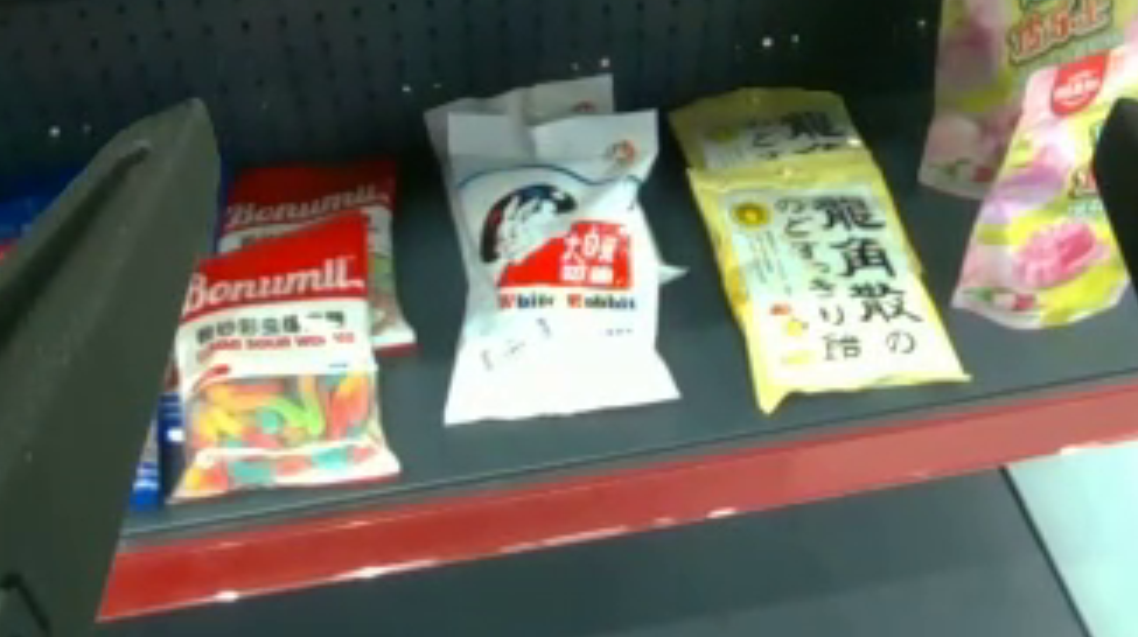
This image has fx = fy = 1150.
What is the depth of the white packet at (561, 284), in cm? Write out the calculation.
Real span ≈ 19.8 cm
Opposite edges: (561, 120), (561, 411)
Span in pixels = 411 − 120 = 291 px
Depth = focal length × real span ÷ span in pixels = 1150 × 19.8 ÷ 291 = 78.2 cm
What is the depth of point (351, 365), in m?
0.707
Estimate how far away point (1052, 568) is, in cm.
113.3
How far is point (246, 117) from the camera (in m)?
0.849
